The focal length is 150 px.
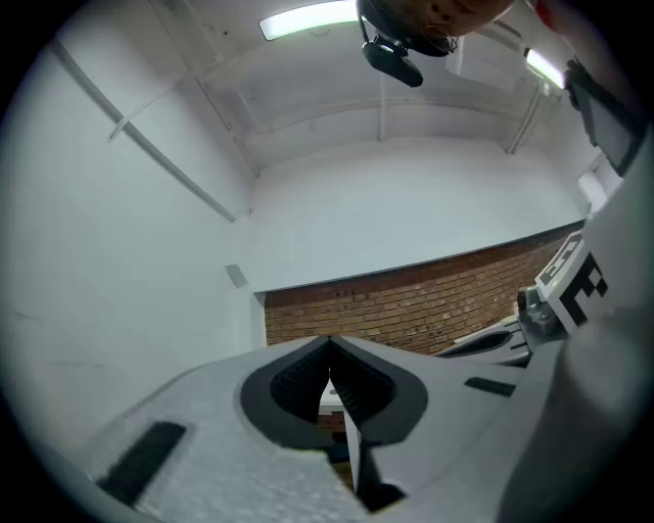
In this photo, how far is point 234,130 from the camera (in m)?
1.321

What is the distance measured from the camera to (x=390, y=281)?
4.041ft

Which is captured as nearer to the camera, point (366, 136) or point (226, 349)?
point (226, 349)

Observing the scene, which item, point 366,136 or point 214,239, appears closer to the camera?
point 214,239

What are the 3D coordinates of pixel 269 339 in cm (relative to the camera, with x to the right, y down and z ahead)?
(-52.6, 73.1, 128.8)

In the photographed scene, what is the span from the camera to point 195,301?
846 millimetres

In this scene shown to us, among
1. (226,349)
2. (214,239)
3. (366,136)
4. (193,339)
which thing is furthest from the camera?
(366,136)

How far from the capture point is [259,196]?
5.585ft

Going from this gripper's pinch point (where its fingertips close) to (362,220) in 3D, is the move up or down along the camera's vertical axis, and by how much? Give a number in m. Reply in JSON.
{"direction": "up", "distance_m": 0.410}

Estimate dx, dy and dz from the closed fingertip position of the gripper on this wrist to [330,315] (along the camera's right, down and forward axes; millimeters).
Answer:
(29, 405, 1146)

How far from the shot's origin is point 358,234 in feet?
4.163

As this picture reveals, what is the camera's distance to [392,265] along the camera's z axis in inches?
44.56

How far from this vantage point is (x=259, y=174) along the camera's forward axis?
1869mm

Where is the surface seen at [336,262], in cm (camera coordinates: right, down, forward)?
(8.4, 1.0, 123.2)

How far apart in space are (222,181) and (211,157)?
0.249 meters

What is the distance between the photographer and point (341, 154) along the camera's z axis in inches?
65.47

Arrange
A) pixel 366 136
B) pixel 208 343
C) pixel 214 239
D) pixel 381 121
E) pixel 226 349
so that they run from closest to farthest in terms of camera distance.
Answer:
pixel 208 343 < pixel 226 349 < pixel 214 239 < pixel 381 121 < pixel 366 136

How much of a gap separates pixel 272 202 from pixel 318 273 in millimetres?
995

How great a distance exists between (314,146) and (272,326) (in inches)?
84.63

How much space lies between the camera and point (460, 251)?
103.7cm

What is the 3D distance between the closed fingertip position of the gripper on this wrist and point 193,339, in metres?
1.164

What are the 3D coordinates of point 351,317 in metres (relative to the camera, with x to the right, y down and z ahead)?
(0.203, 0.464, 1.213)

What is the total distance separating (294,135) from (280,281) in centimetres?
173.7

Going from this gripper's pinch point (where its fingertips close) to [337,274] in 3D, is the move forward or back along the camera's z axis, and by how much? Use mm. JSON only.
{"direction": "forward", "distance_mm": 1090}

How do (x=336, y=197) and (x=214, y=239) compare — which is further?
(x=336, y=197)

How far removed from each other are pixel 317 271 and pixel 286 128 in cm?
172.8

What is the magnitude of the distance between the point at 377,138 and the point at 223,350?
2.788m
